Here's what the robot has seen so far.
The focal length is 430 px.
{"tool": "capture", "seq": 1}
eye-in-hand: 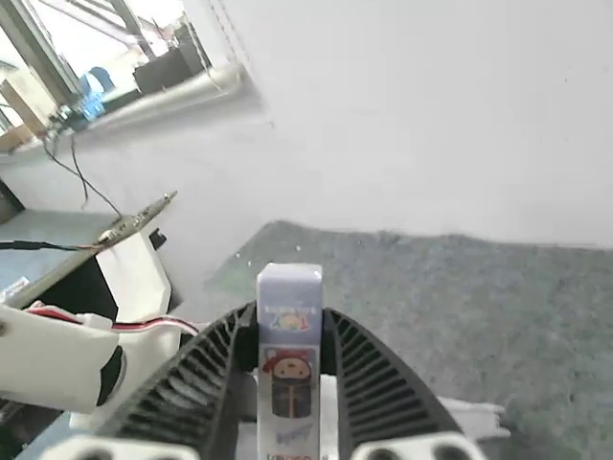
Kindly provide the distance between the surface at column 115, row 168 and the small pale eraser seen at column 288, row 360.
1076 mm.

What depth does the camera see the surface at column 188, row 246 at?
1077 mm.

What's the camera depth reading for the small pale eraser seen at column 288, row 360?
122 mm.

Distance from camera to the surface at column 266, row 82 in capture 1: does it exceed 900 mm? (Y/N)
N.

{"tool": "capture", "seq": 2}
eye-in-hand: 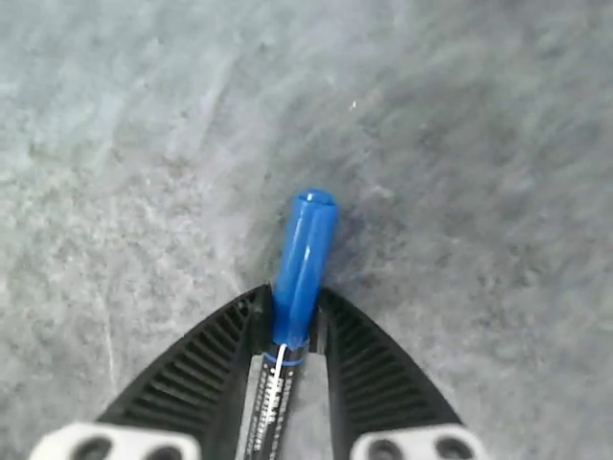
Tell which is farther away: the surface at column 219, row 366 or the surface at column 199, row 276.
The surface at column 199, row 276.

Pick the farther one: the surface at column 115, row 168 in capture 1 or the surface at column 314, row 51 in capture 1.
The surface at column 115, row 168 in capture 1.

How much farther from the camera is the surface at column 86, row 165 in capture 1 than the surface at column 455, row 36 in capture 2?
1060 mm.

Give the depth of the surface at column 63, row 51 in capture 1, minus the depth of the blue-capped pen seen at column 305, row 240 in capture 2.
1007 mm.

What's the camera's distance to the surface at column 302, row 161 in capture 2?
113 mm.

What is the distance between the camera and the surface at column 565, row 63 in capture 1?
365 mm.

